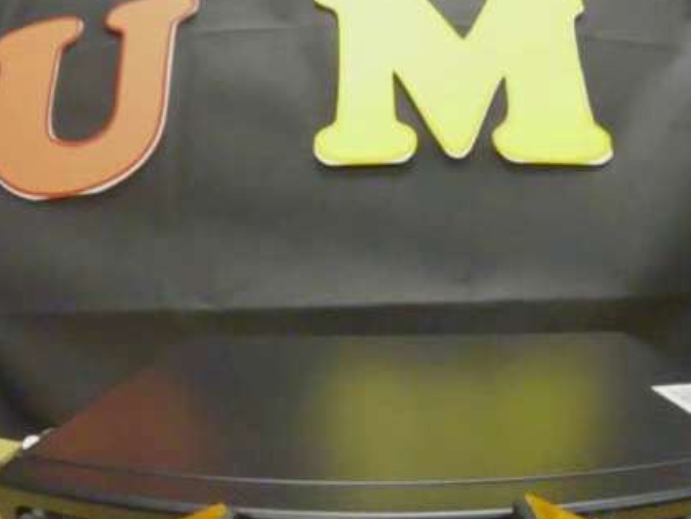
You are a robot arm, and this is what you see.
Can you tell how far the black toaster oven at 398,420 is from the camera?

20.9 cm.

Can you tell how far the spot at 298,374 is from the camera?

27.9 cm.

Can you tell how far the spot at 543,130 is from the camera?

55.5 cm.

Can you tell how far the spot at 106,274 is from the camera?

55.3 cm.

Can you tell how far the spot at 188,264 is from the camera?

55.2 cm.

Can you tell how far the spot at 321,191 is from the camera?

55.7 cm.

